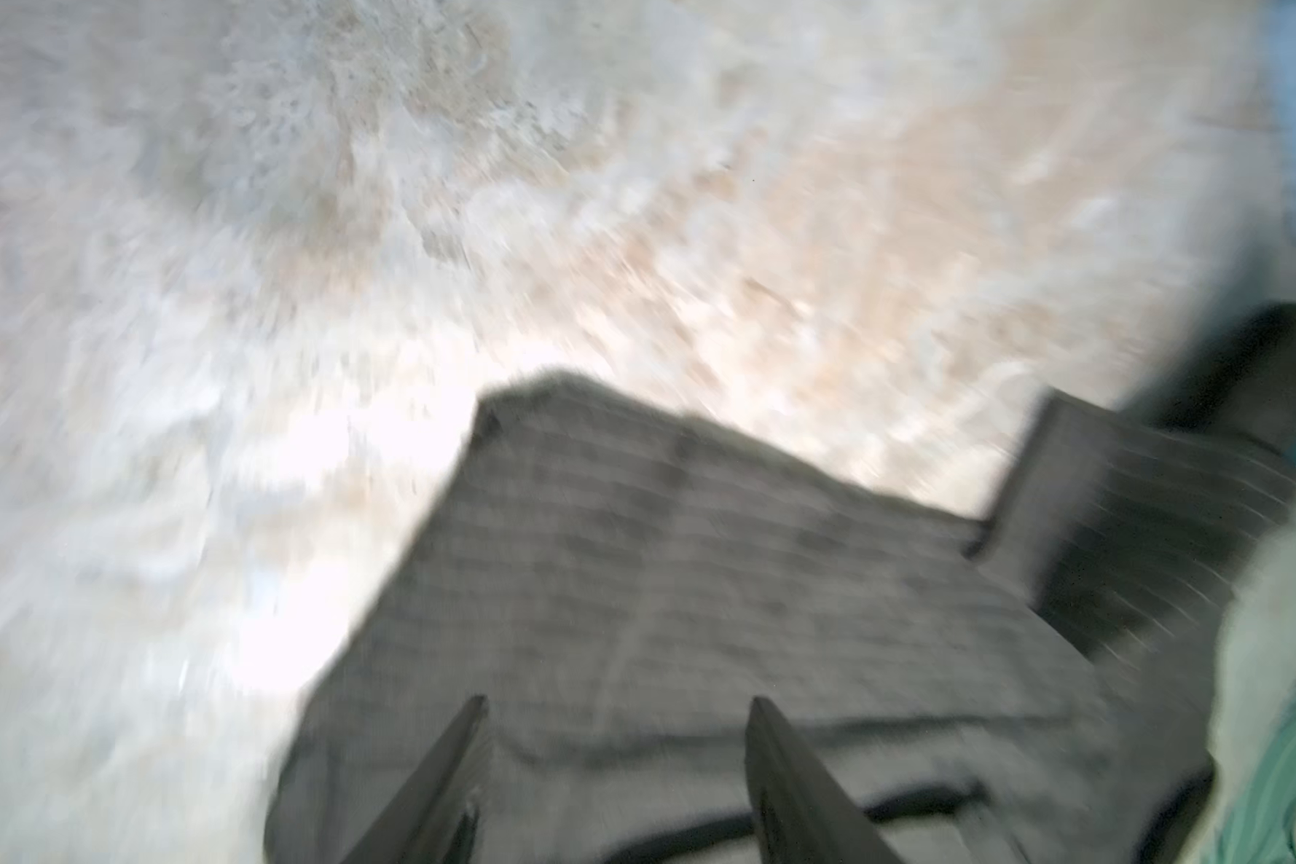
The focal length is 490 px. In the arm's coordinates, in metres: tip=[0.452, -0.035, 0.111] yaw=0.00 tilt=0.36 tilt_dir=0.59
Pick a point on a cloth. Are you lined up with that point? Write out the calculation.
Cloth: pixel (639, 574)
Spot straight below the gripper: (534, 514)
Offset right in the picture ≈ 0.042 m
Offset up in the picture ≈ -0.031 m
Picture right, in the arm's axes = (cos(yaw), sin(yaw)) = (cos(0.00), sin(0.00)) = (1.000, 0.000)
Picture up, in the arm's axes = (-sin(yaw), cos(yaw)) = (0.000, 1.000)
Move = offset right * picture right + offset up * picture up = 0.042 * (1.000, 0.000) + (-0.031) * (0.000, 1.000) = (0.042, -0.031) m
Target = tip + move = (0.452, -0.035) + (0.042, -0.031) = (0.494, -0.066) m
Length of the move = sqrt(0.042^2 + (-0.031)^2) = 0.052 m
Lined up (within 0.02 m)? 0.052 >= 0.02, so no
